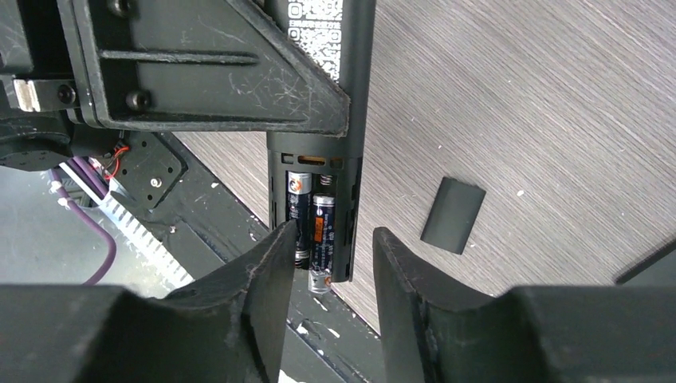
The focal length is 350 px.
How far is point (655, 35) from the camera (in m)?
0.27
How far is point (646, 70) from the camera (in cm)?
26.9
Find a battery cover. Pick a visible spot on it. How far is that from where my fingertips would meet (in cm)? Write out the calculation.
Where the fingertips would meet: pixel (332, 231), depth ≈ 14.9 cm
Battery cover: pixel (458, 199), depth ≈ 30.6 cm
Forward = object depth - fingertip depth = 30.6 - 14.9 = 15.7 cm
Right of the fingertips ≈ 10.9 cm
Down from the fingertips ≈ -1.0 cm
Distance = sqrt(forward^2 + right^2 + down^2) = sqrt(15.7^2 + 10.9^2 + (-1.0)^2) = 19.1 cm
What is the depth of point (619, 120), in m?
0.28
